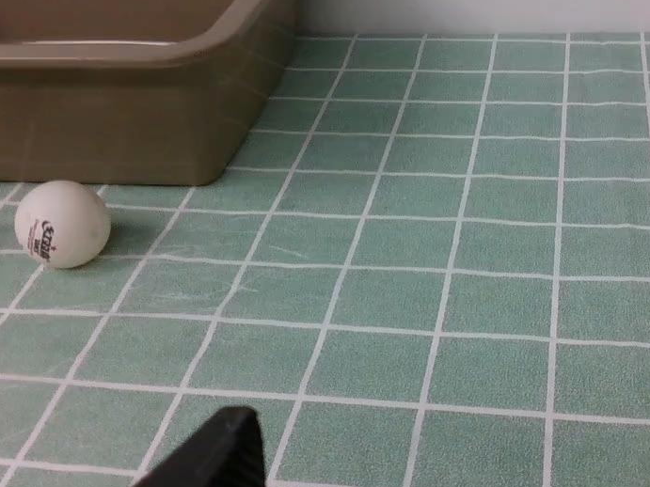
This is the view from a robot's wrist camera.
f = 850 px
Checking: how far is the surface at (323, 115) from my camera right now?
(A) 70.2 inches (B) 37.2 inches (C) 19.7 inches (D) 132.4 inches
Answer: (C) 19.7 inches
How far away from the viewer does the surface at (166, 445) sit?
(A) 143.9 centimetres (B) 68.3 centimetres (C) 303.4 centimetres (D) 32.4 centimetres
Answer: (D) 32.4 centimetres
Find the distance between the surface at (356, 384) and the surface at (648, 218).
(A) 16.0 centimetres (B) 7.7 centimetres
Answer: (A) 16.0 centimetres
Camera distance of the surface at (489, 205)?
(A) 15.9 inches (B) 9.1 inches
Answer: (A) 15.9 inches
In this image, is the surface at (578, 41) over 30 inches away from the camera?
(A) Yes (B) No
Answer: (B) No
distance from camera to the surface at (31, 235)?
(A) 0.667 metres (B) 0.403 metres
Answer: (B) 0.403 metres
